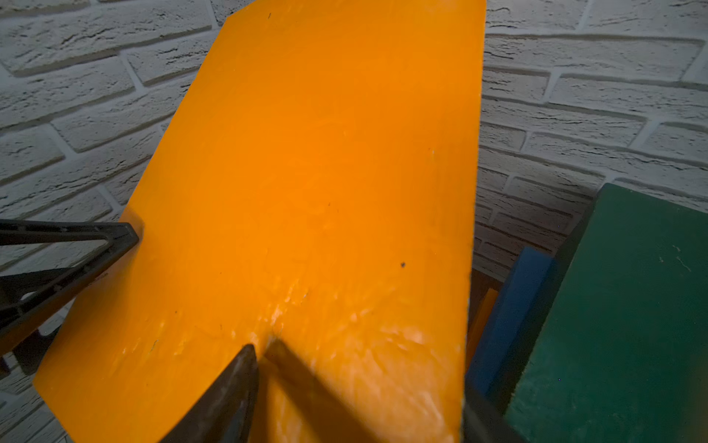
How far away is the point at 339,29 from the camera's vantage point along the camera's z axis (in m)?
0.153

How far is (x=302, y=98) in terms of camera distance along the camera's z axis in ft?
0.461

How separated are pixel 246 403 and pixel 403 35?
0.526 feet

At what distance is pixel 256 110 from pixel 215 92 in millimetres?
70

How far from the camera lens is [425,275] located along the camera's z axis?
0.077m

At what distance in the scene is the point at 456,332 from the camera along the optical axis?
68mm

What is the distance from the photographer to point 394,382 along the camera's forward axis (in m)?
0.069

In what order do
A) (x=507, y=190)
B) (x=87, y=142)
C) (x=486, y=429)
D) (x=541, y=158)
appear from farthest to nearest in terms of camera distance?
(x=507, y=190), (x=541, y=158), (x=87, y=142), (x=486, y=429)

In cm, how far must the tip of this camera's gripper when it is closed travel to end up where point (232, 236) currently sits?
7.5

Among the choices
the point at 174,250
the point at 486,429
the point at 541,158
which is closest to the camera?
the point at 486,429

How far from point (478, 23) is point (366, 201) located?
9.3cm

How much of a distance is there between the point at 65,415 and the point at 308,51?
23.5 centimetres

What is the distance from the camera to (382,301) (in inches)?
3.12

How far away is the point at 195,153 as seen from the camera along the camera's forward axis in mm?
176

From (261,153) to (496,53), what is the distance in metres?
0.426

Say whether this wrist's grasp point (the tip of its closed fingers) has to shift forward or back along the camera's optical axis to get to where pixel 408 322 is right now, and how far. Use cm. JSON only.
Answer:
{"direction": "back", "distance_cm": 2.1}

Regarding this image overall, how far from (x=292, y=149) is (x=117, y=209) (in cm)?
47.2

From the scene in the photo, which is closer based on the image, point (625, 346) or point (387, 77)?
point (387, 77)

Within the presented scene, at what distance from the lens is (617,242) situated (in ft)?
0.855

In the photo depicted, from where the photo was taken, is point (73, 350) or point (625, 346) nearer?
point (73, 350)

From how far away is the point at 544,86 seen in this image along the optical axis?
37.5 cm

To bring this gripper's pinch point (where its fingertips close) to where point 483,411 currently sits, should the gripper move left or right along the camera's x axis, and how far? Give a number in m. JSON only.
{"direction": "right", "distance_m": 0.034}

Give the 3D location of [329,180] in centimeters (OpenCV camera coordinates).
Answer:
(-0.6, -1.6, 10.8)

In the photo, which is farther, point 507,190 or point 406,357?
point 507,190

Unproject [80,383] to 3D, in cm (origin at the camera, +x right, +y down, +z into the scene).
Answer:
(-14.4, 8.4, 13.6)

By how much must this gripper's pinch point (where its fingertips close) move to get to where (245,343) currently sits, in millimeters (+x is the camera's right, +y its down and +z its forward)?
(-39, -6, 0)

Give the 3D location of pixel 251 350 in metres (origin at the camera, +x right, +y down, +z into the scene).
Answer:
(-0.033, 0.043, 0.088)
